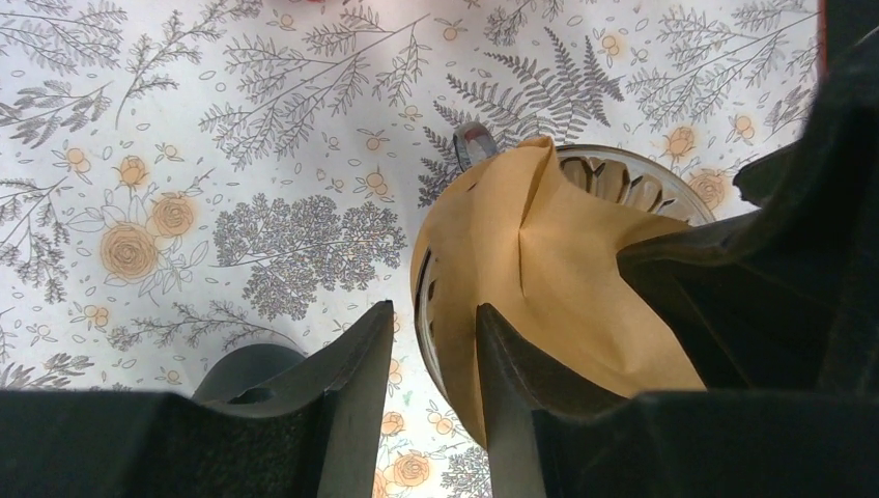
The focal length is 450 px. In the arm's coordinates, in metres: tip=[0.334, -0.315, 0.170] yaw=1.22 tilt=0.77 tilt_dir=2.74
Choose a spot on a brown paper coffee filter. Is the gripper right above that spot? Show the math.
Brown paper coffee filter: at (522, 238)
Going straight down, the gripper lands at: (435, 309)
Error right in the picture: about 0.030 m
Error up in the picture: about 0.024 m
Picture right, in the arm's axes = (cos(yaw), sin(yaw)) = (cos(1.22), sin(1.22)) = (0.344, 0.939)
Picture up, in the arm's axes = (-sin(yaw), cos(yaw)) = (-0.939, 0.344)
Move = error right * picture right + error up * picture up = 0.030 * (0.344, 0.939) + 0.024 * (-0.939, 0.344) = (-0.012, 0.036) m
Goal = tip + move = (0.334, -0.315) + (-0.012, 0.036) = (0.322, -0.279) m
Distance to move = sqrt((-0.012)^2 + 0.036^2) = 0.038 m
Lined up (within 0.02 m)? 0.038 >= 0.02, so no
